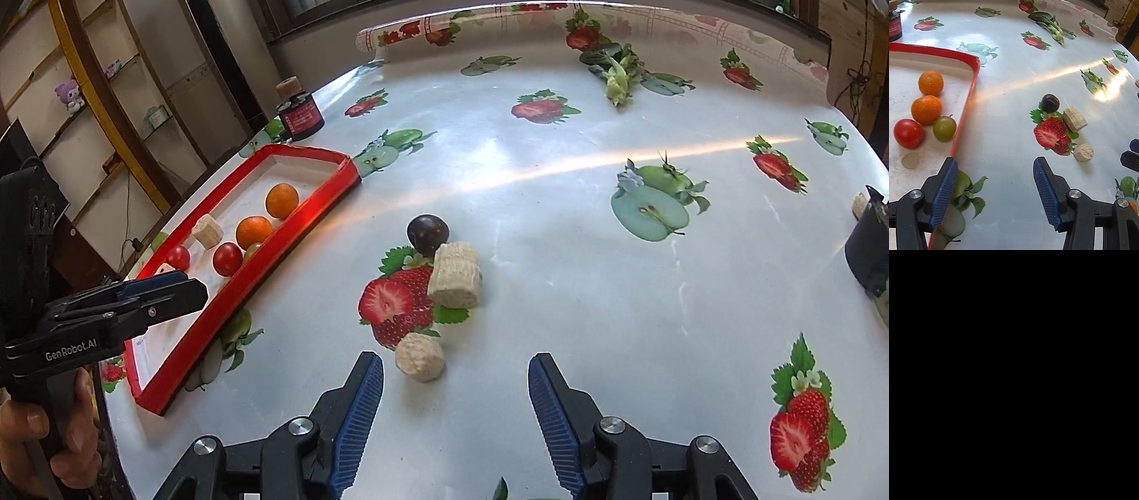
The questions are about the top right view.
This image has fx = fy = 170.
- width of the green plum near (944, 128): 2.6 centimeters
